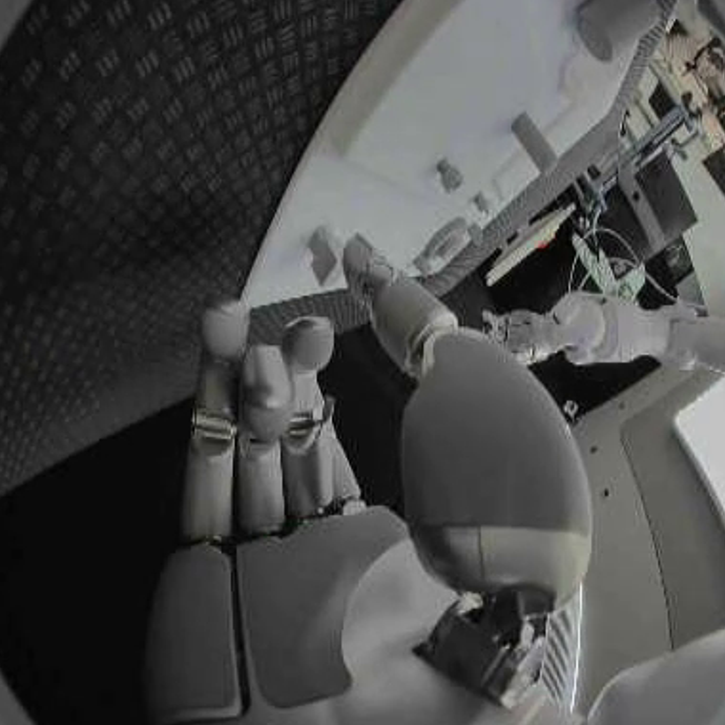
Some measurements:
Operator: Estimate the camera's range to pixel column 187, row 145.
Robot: It's 66mm away.
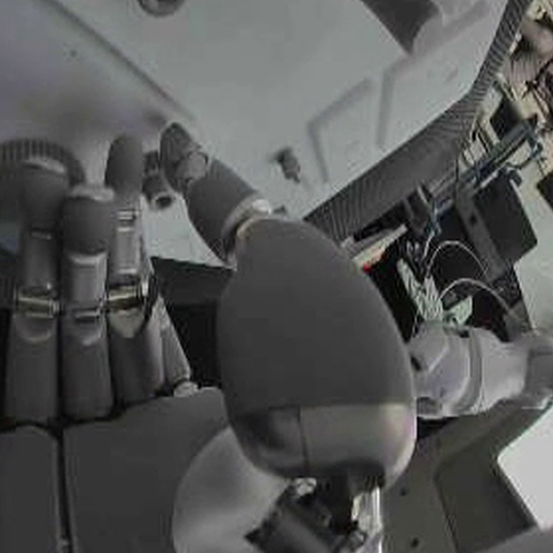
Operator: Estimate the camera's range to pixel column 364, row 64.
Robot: It's 141mm away.
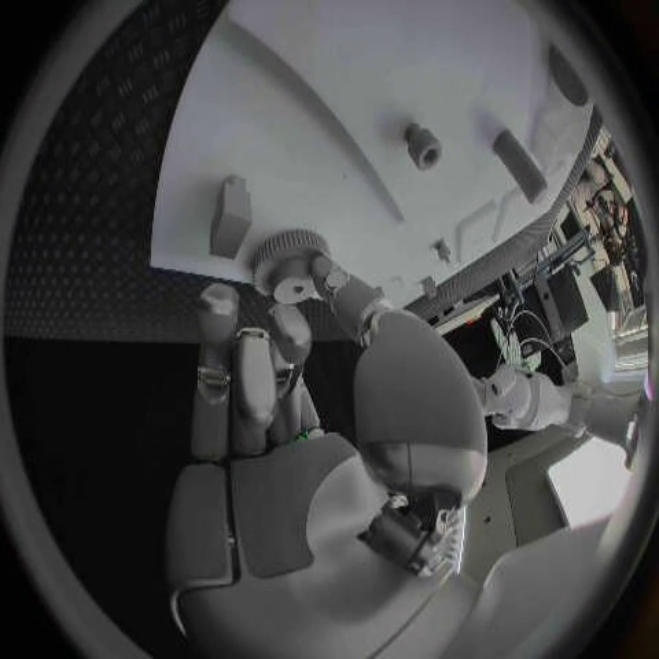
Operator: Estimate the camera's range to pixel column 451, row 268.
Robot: It's 258mm away.
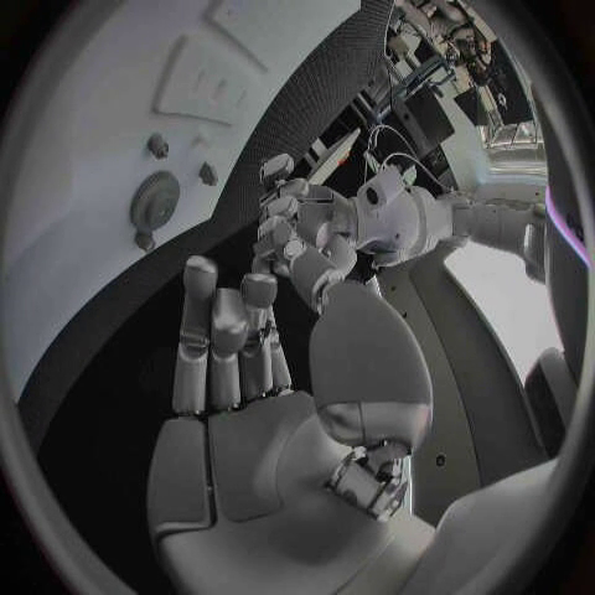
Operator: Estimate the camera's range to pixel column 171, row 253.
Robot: It's 248mm away.
